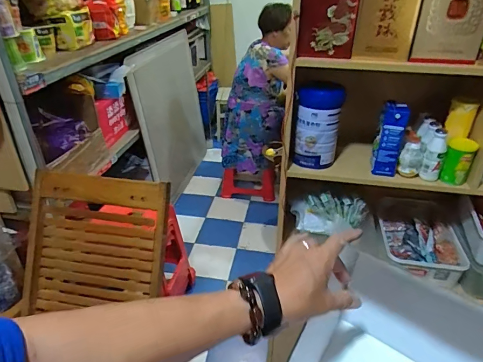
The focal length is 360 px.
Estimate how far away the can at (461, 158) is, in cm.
97.2
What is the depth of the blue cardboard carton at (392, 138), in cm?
99.9
